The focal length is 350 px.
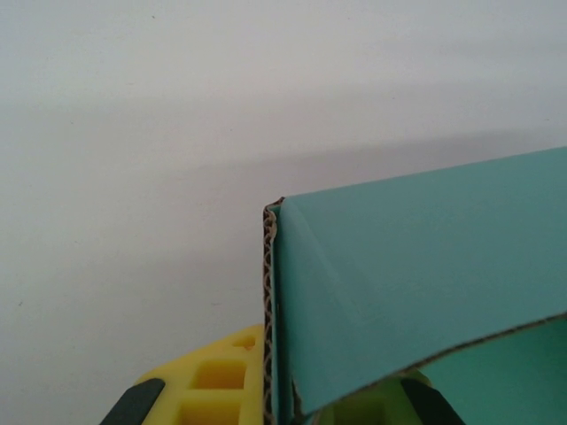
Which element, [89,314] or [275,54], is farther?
[275,54]

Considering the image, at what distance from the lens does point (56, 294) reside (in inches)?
5.82

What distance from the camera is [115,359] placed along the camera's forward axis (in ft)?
0.453

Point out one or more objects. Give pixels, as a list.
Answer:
- paper box (416, 275)

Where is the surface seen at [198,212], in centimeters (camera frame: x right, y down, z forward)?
(-4.0, 0.0, 17.1)

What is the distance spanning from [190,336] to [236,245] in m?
0.045

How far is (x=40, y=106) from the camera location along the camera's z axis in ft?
0.639

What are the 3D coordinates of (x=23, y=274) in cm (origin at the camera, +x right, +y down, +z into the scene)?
(-11.3, 2.7, 15.1)

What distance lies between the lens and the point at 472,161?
0.654 ft

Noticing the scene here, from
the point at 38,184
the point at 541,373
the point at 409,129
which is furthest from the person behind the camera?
the point at 409,129

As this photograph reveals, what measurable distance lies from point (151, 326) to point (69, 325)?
0.034 meters

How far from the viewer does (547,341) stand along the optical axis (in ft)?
0.472

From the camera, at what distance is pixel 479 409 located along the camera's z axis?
0.440 ft

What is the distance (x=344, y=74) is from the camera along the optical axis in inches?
8.87

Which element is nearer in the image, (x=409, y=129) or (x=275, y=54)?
(x=409, y=129)

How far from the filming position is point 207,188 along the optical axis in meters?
0.178

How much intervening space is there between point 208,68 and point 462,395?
217 millimetres

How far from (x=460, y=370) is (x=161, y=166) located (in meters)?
0.167
